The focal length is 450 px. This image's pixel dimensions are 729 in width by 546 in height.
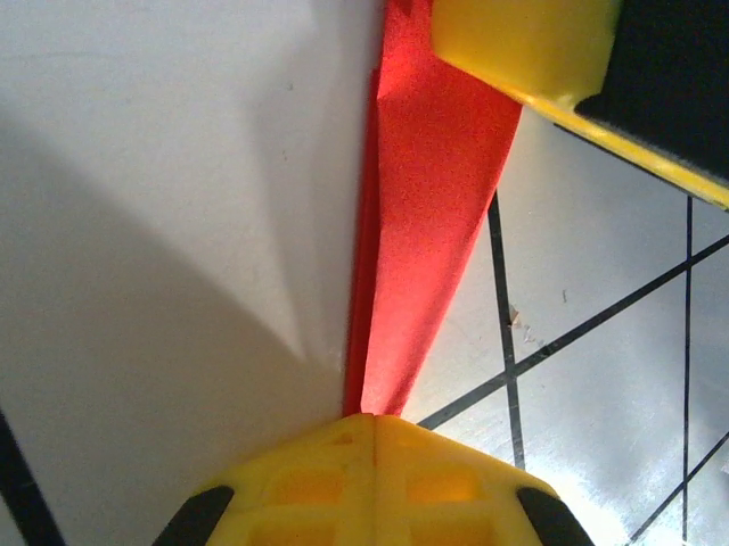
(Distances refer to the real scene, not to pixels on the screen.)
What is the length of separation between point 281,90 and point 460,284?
0.187 ft

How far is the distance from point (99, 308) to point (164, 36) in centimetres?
4.1

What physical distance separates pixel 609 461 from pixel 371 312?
0.397 feet

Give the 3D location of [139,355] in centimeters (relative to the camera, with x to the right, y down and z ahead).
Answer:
(-3.5, 1.2, 6.9)

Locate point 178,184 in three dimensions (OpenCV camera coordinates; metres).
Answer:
(-0.028, -0.014, 0.069)

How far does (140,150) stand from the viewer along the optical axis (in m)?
0.065

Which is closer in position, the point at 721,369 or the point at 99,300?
the point at 99,300

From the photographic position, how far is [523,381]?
4.81 inches

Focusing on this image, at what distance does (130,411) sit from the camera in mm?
70

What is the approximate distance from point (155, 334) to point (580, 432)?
0.131m

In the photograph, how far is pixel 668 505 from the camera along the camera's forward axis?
0.617ft

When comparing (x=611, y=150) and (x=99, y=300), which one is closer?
(x=99, y=300)

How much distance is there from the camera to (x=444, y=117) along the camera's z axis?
0.092 m

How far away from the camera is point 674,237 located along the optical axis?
0.157 meters

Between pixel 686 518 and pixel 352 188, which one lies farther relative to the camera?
pixel 686 518

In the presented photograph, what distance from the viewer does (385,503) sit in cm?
6.0

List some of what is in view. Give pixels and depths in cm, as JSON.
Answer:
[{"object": "red paper plane", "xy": [427, 193], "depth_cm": 9.3}]

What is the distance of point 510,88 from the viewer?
68mm
